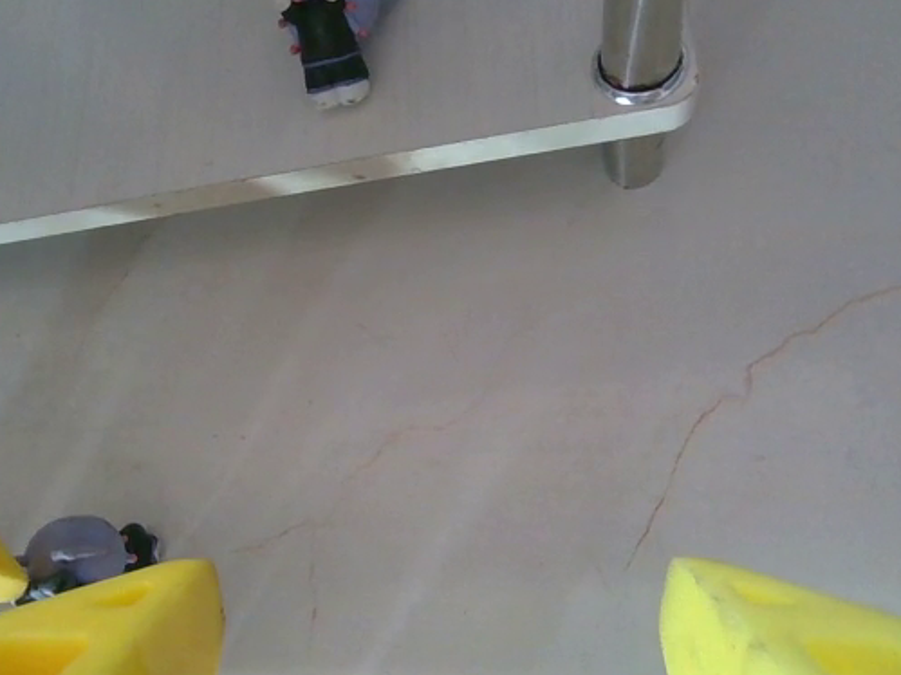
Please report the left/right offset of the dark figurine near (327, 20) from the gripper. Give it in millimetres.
left: 39mm
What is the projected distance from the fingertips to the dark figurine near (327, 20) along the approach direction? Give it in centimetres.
19.8cm
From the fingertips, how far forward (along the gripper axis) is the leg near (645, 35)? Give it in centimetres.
16.5cm
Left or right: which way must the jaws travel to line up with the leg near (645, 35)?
right
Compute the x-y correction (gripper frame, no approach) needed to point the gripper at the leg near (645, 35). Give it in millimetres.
right: 62mm, up: 59mm
